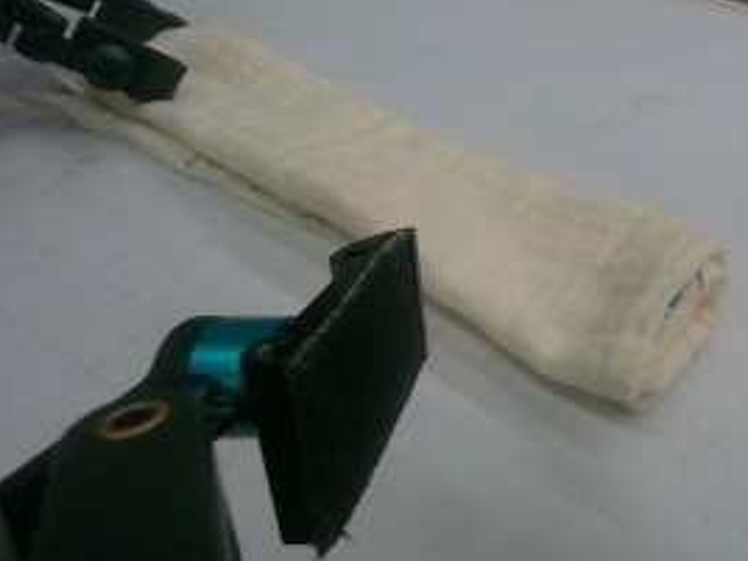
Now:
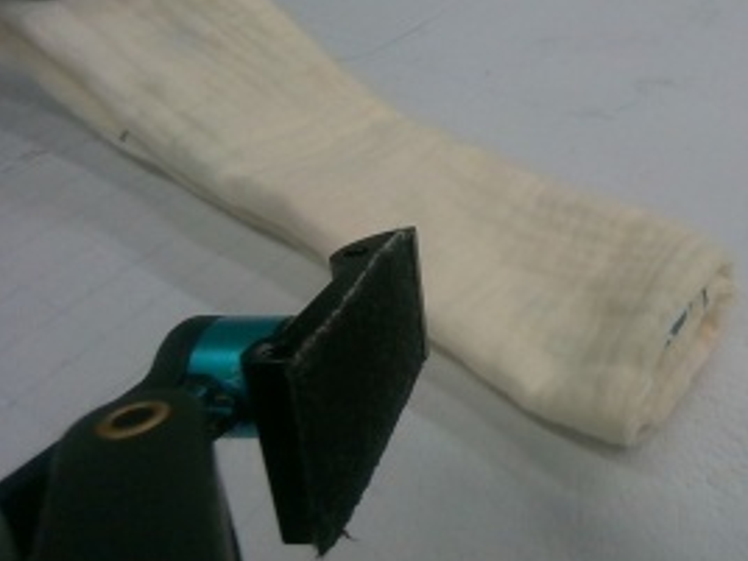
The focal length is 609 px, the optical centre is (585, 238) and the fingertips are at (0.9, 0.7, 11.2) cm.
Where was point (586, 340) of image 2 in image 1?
[593, 315]
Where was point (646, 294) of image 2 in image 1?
[647, 275]
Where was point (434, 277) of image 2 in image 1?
[460, 259]
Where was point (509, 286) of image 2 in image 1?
[526, 269]
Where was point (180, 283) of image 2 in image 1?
[236, 268]
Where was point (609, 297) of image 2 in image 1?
[615, 279]
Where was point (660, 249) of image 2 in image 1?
[660, 239]
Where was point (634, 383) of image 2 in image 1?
[636, 347]
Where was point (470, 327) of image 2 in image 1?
[492, 301]
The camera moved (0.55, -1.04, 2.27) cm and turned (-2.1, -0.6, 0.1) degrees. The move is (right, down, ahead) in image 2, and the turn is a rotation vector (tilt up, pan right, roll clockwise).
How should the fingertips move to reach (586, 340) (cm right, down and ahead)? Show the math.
In image 1: (593, 315)
Lens distortion: small
Corrected for the turn = (593, 315) rotated by (2.1, 0.6, -0.1) degrees = (599, 292)
Shift in y = 292 - 340 = -48 px
Pixels from centre = 292 - 238 = 54 px
Depth = (focal length * move down - pixels from centre * move ahead) / shift = (609 * (-1.04) - 54 * 2.27) / (-48) = (-633.36 - 122.58) / (-48) = -755.94 / (-48) = 15.7 cm
Right of the camera = (x - centre x) * depth / focal length = (586 - 585) * 15.7 / 609 = 0.0 cm
Down from the camera = (y - centre y) * depth / focal length = (340 - 238) * 15.7 / 609 = 2.6 cm
Offset = (right, down, depth) - fingertips = (0.0, 2.6, 15.7) - (0.9, 0.7, 11.2) = (-0.9, 1.9, 4.5) cm
Is that point where the fingertips would close? no
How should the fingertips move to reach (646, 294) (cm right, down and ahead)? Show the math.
In image 1: (647, 275)
Lens distortion: small
Corrected for the turn = (647, 275) rotated by (2.1, 0.6, -0.1) degrees = (653, 253)
Shift in y = 253 - 294 = -41 px
Pixels from centre = 253 - 238 = 15 px
Depth = (focal length * move down - pixels from centre * move ahead) / shift = (609 * (-1.04) - 15 * 2.27) / (-41) = (-633.36 - 34.05) / (-41) = -667.41 / (-41) = 16.3 cm
Right of the camera = (x - centre x) * depth / focal length = (646 - 585) * 16.3 / 609 = 1.6 cm
Down from the camera = (y - centre y) * depth / focal length = (294 - 238) * 16.3 / 609 = 1.5 cm
Offset = (right, down, depth) - fingertips = (1.6, 1.5, 16.3) - (0.9, 0.7, 11.2) = (0.7, 0.8, 5.1) cm
Is that point where the fingertips would close? no
